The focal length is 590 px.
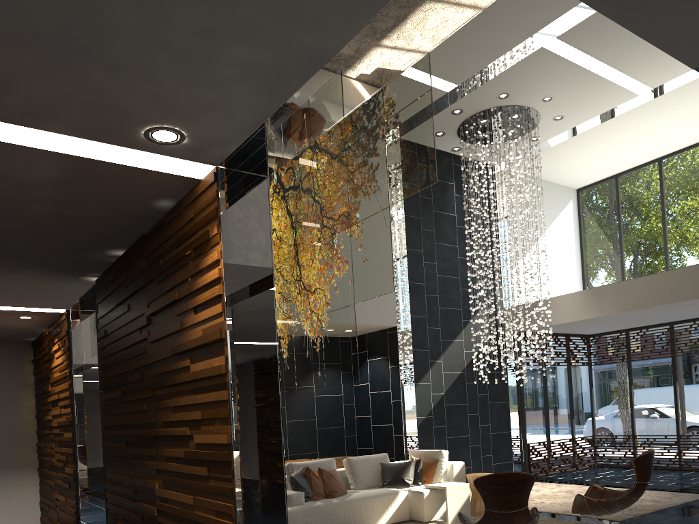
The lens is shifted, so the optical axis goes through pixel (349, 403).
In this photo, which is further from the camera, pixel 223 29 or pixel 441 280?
pixel 441 280

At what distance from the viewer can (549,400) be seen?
38.4ft

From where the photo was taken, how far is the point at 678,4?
2.06m

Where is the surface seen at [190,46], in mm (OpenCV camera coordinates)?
(-576, -1295, 2137)

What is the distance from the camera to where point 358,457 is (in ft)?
25.9

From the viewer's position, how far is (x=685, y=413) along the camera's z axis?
36.0ft

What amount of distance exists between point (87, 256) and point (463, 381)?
7.02 metres

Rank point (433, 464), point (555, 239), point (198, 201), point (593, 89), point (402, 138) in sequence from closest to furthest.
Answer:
point (198, 201)
point (402, 138)
point (433, 464)
point (593, 89)
point (555, 239)

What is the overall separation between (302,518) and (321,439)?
3.61 m

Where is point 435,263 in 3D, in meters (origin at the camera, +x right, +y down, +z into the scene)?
(1.47, -2.39, 10.07)

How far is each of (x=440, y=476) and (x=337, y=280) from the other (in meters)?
4.16

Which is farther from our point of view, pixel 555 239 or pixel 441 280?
pixel 555 239

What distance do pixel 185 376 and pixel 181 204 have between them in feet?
3.42

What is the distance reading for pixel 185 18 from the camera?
1.99m

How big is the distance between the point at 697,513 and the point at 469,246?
5807 mm

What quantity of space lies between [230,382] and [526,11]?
6309 millimetres

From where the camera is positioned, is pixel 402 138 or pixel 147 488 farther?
pixel 147 488

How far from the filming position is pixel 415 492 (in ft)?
24.3

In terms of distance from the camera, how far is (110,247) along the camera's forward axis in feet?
14.7

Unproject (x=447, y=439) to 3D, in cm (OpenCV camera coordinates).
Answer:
(167, 61, 1004)

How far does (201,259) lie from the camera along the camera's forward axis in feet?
11.0

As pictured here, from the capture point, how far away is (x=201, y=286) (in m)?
3.35

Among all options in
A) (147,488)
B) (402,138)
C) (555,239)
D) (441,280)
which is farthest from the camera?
(555,239)
